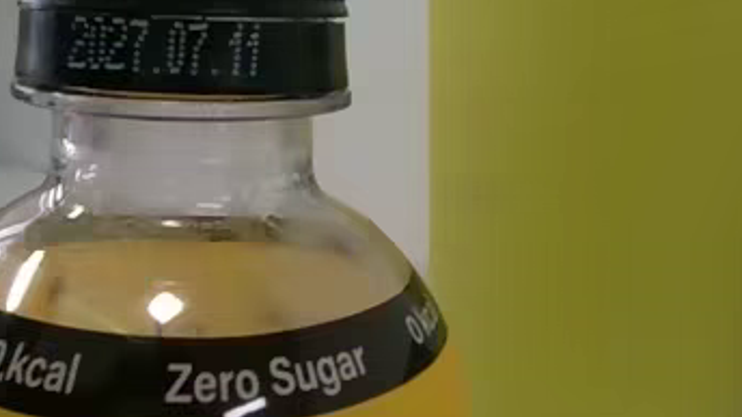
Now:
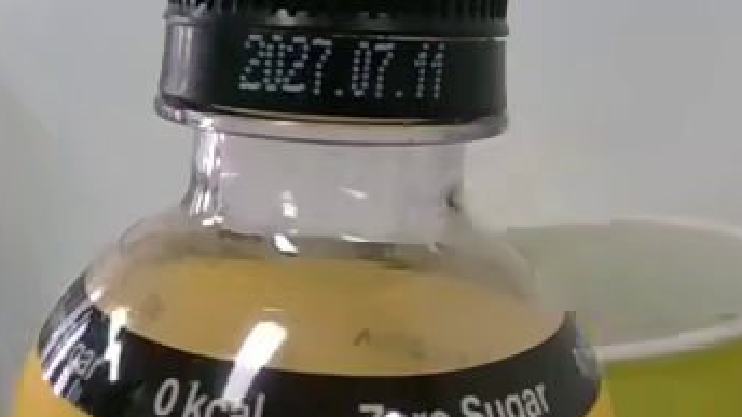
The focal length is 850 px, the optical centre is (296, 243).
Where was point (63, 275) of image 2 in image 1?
hidden
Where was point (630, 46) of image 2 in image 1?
out of view
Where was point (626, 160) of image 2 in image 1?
out of view
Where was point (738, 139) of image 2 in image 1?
out of view
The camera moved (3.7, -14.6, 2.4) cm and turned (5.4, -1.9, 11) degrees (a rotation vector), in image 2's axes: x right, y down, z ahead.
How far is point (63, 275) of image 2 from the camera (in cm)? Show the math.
In image 1: hidden, so can't triangulate
Depth ≈ 78.5 cm
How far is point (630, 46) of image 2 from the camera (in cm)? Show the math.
In image 1: out of view, so can't triangulate
Depth ≈ 42.2 cm
